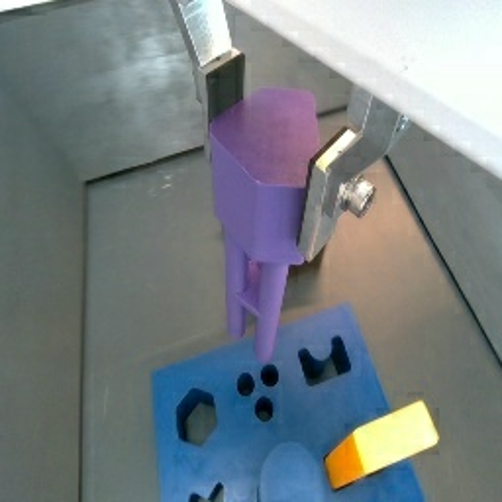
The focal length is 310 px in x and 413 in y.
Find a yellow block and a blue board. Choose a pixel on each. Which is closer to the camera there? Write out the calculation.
Yellow block: at (385, 442), depth ≈ 20.0 cm
Blue board: at (295, 404), depth ≈ 30.9 cm
Depths: 20.0 < 30.9
Closer: yellow block
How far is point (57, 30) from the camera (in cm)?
47.0
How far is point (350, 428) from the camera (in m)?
0.298
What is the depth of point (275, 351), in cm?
33.3
